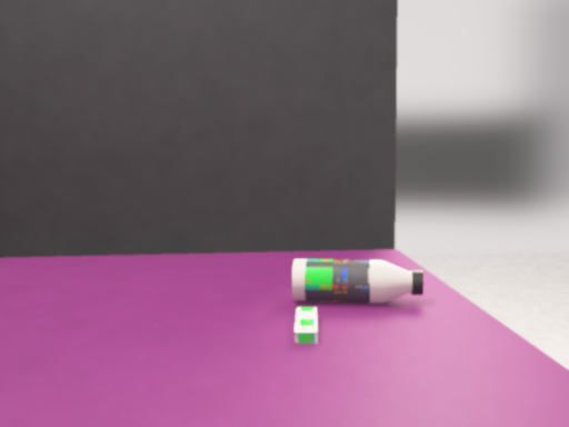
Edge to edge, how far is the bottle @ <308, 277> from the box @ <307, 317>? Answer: roughly 2 inches
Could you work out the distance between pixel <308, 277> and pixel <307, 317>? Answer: roughly 3 inches
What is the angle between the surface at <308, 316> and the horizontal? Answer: roughly 0 degrees
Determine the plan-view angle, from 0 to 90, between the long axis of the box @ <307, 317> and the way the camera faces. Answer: roughly 3 degrees
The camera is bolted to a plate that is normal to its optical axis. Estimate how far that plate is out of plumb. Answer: roughly 7 degrees
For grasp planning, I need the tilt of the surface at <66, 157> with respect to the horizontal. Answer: roughly 90 degrees
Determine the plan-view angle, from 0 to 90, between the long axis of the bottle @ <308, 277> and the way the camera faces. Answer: roughly 82 degrees
